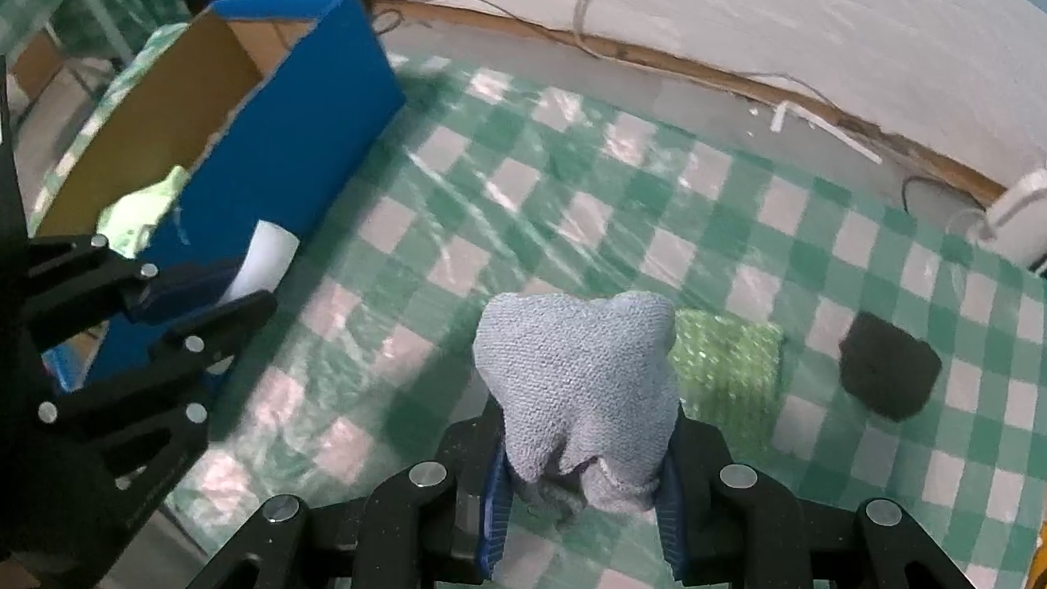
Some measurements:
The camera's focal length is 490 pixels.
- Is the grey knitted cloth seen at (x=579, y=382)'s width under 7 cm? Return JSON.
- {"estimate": true}
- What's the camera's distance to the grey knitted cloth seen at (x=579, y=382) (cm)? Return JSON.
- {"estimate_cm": 8.8}
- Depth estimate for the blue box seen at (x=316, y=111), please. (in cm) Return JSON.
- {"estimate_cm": 27.2}
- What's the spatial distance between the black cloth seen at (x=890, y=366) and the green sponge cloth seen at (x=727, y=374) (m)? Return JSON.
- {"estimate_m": 0.099}
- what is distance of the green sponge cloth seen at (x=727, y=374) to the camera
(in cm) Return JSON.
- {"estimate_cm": 27.4}
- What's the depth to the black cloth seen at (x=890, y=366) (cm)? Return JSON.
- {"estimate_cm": 23.7}
